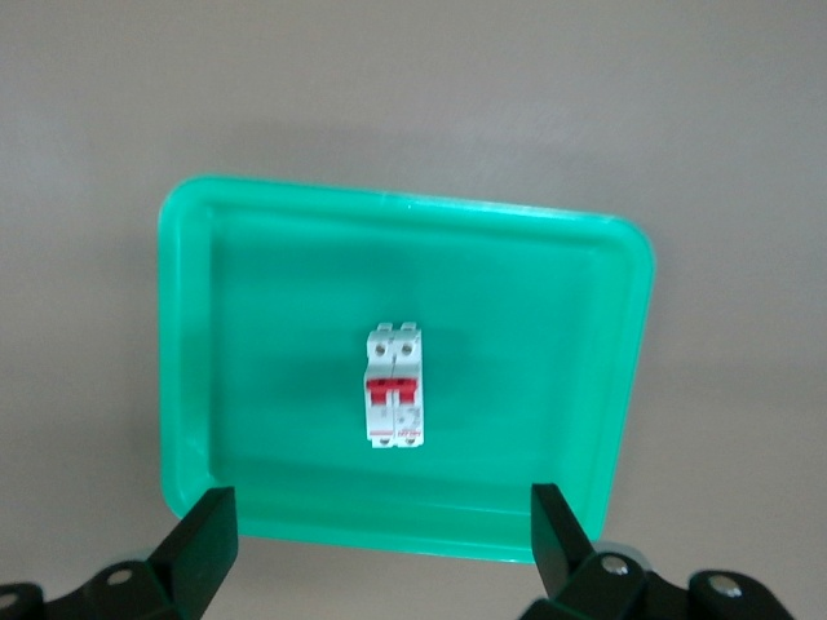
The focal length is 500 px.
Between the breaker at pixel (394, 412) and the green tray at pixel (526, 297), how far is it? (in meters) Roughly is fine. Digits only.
0.13
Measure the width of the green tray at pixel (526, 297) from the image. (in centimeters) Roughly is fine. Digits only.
33
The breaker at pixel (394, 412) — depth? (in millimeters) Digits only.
314
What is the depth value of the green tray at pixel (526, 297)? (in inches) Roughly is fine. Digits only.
14
